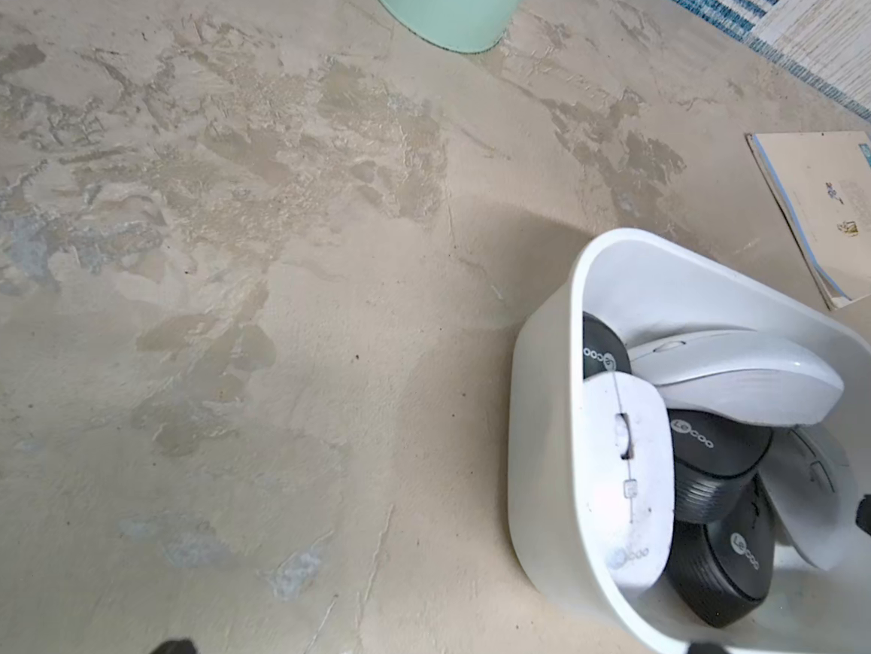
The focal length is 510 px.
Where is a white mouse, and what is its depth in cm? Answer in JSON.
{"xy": [747, 376], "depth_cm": 23.3}
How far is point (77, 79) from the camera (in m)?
0.20
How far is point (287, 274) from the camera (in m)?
0.22
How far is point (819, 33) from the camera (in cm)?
53.4
